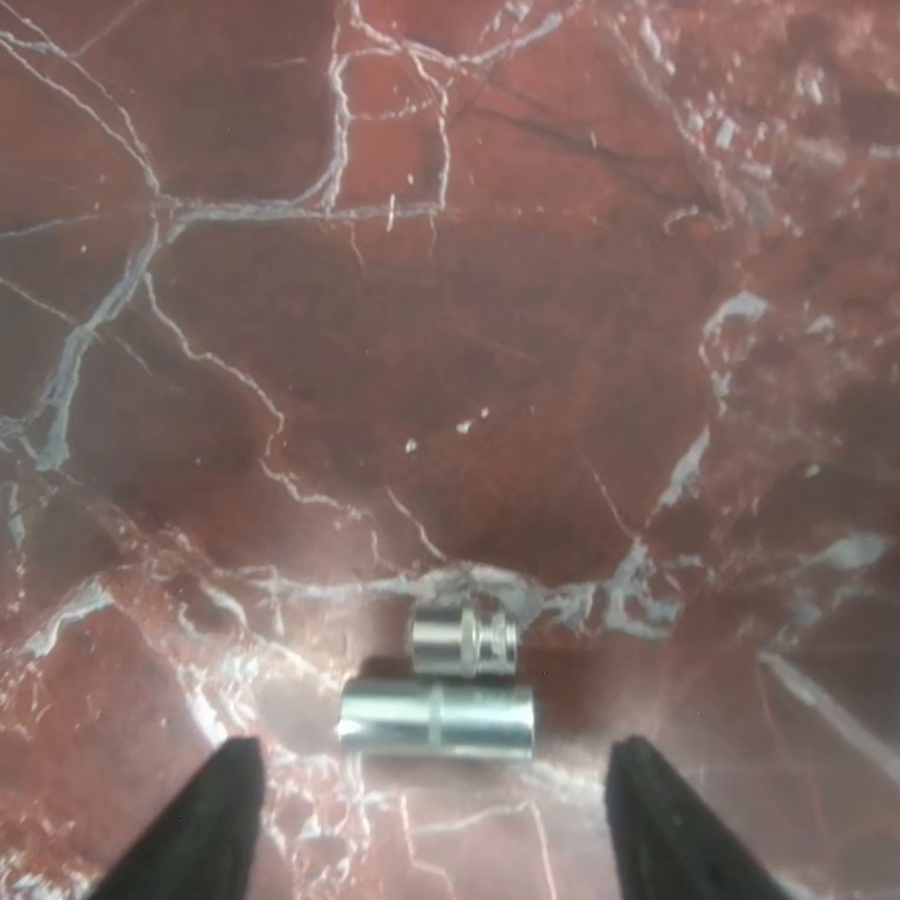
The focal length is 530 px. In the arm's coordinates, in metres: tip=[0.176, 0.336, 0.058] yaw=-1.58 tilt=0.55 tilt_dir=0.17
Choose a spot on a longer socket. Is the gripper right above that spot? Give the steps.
Longer socket: at (436, 719)
Where the gripper would land: (449, 692)
Gap right in the picture ≈ -0.003 m
Gap up in the picture ≈ -0.006 m
Picture right, in the arm's axes = (cos(yaw), sin(yaw)) = (cos(-1.58), sin(-1.58)) = (-0.009, -1.000)
Picture up, in the arm's axes = (-sin(yaw), cos(yaw)) = (1.000, -0.009)
Move = gap right · picture right + gap up · picture up = -0.003 · (-0.009, -1.000) + (-0.006) · (1.000, -0.009) = (-0.006, 0.003) m
Goal = tip + move = (0.176, 0.336) + (-0.006, 0.003) = (0.170, 0.339) m
Length of the move = √((-0.006)² + 0.003²) = 0.007 m
Lined up (within 0.02 m)? 0.007 < 0.02, so yes
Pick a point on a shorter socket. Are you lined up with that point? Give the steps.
Shorter socket: at (466, 641)
Where the gripper would land: (449, 692)
Gap right in the picture ≈ 0.004 m
Gap up in the picture ≈ 0.011 m
Picture right, in the arm's axes = (cos(yaw), sin(yaw)) = (cos(-1.58), sin(-1.58)) = (-0.009, -1.000)
Picture up, in the arm's axes = (-sin(yaw), cos(yaw)) = (1.000, -0.009)
Move = gap right · picture right + gap up · picture up = 0.004 · (-0.009, -1.000) + 0.011 · (1.000, -0.009) = (0.011, -0.004) m
Goal = tip + move = (0.176, 0.336) + (0.011, -0.004) = (0.187, 0.332) m
Length of the move = √(0.011² + (-0.004)²) = 0.012 m
Lined up (within 0.02 m)? 0.012 < 0.02, so yes
